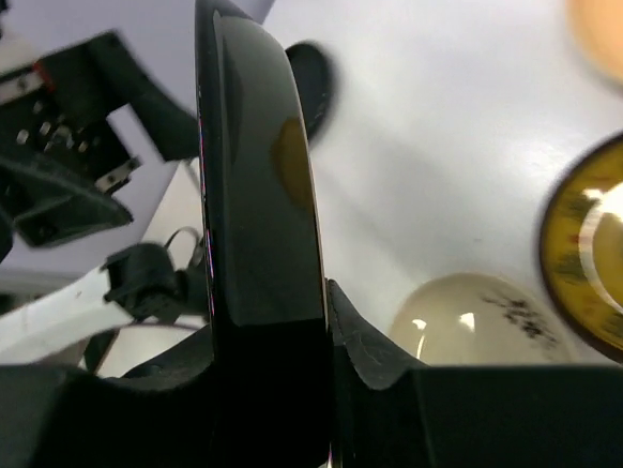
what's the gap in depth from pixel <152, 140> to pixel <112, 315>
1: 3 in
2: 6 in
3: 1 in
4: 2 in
2
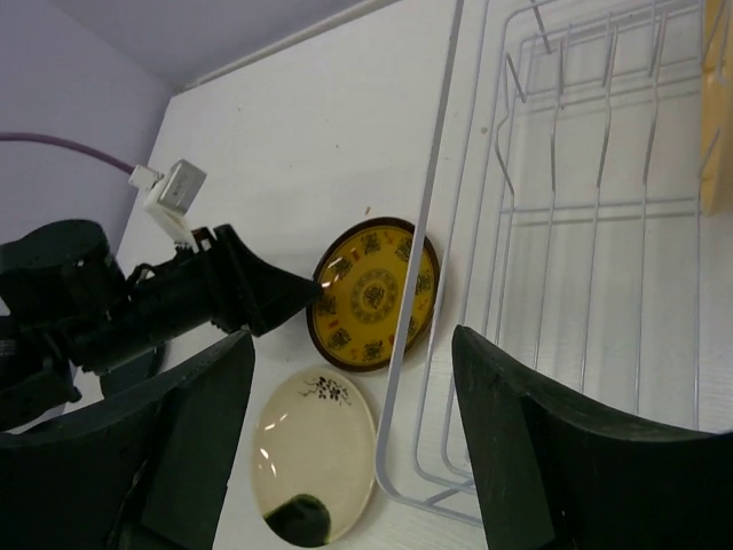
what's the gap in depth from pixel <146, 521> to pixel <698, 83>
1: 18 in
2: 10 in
2
